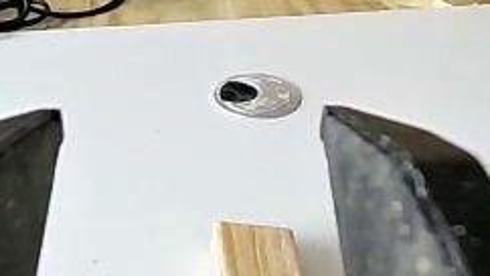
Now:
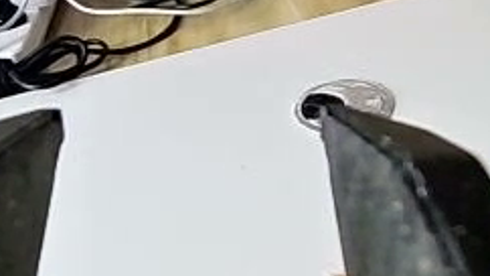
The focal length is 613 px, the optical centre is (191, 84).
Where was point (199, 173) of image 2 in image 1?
[118, 130]
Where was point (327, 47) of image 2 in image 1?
[252, 44]
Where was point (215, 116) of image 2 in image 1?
[141, 85]
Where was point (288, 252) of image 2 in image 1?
[185, 204]
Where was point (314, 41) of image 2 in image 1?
[243, 38]
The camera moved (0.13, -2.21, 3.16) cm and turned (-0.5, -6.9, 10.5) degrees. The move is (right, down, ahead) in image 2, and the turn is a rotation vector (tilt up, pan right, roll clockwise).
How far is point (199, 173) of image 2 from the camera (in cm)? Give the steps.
Same point in image 1: (118, 130)
Lens distortion: small
Without the rotation = (118, 130) rotated by (0.5, 6.9, -10.5) degrees = (201, 130)
Parallax in y = 130 − 173 = -43 px
Pixels from centre = 130 − 84 = 46 px
Depth = (focal length × move down − pixels from centre × move ahead) / parallax = (613 × (-2.21) − 46 × 3.16) / (-43) = (-1354.73 − 145.36) / (-43) = -1500.09 / (-43) = 34.9 cm
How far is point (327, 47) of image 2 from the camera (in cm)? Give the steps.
Same point in image 1: (252, 44)
Lens distortion: small
Without the rotation = (252, 44) rotated by (0.5, 6.9, -10.5) degrees = (318, 20)
Parallax in y = 20 − 47 = -27 px
Pixels from centre = 20 − 84 = -64 px
Depth = (focal length × move down − pixels from centre × move ahead) / parallax = (613 × (-2.21) − (-64) × 3.16) / (-27) = (-1354.73 − (-202.24)) / (-27) = -1152.49 / (-27) = 42.7 cm
